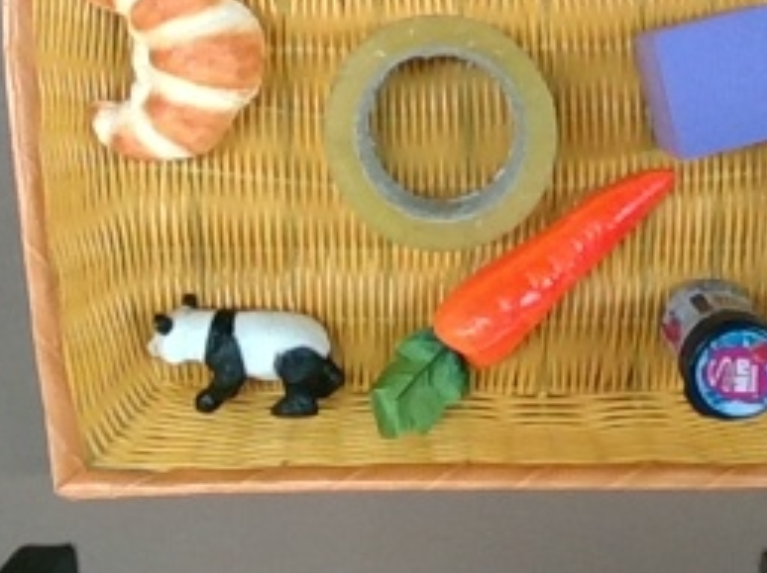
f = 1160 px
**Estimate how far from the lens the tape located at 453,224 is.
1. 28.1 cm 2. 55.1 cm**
2

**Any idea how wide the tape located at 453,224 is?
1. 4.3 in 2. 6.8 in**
1

